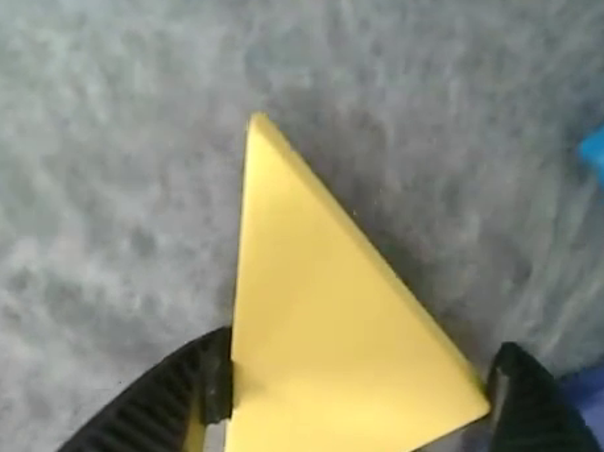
Question: What's the distance to the yellow triangle at (323, 338) from the camera position? (in centimetres)
Answer: 10.7

Question: Please report the distance between the lens and the spot at (522, 186). (in centimetres)
Answer: 10.5

Question: Where along the depth axis is the spot at (459, 397), counting from the camera? (in centimetres)
Answer: 10.9

Question: I want to know how far the spot at (108, 235) is from the camera. (in centimetres)
Answer: 11.1

Question: What's the camera depth reading for the spot at (241, 94)? (in centimetres)
Answer: 9.9

Question: What depth does the camera see the spot at (285, 42) at? (in centimetres)
Answer: 9.5

